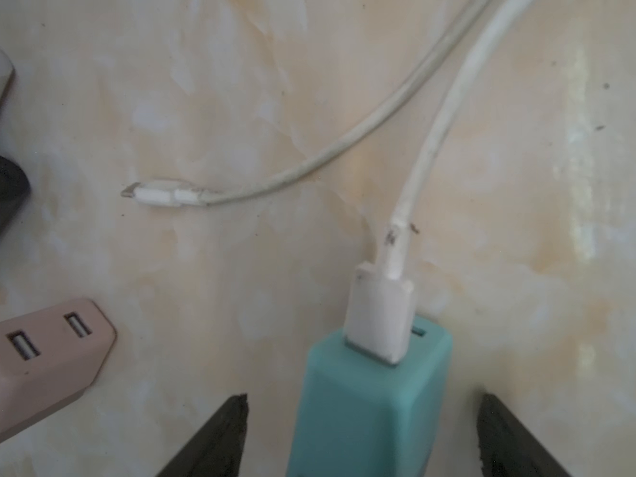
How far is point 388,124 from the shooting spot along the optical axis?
0.303 ft

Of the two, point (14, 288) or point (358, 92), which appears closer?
point (358, 92)

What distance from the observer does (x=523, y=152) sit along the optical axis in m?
0.078

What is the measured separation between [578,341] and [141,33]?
0.571ft

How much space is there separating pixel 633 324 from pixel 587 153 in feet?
0.141

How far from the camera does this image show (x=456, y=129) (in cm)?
8.4

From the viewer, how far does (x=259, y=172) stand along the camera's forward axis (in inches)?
4.54

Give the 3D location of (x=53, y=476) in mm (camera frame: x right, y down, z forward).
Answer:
(-146, 126, 208)

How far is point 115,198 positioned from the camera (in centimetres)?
14.9

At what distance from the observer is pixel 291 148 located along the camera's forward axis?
10.8cm

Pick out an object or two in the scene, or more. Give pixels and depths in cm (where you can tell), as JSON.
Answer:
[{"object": "white USB plug", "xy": [379, 316]}, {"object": "teal charger block", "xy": [367, 425]}, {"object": "pink two-port charger block", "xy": [28, 374], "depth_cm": 14.0}]

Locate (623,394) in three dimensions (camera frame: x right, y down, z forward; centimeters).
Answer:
(8.2, 3.9, 7.6)

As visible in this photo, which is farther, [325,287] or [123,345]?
[123,345]

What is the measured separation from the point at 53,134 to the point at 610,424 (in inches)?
9.04

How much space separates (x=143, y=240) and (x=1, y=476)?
206 mm

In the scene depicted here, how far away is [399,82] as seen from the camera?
0.293 ft

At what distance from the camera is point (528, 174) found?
0.078 metres

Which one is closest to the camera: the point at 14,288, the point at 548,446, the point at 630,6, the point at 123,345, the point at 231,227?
the point at 630,6
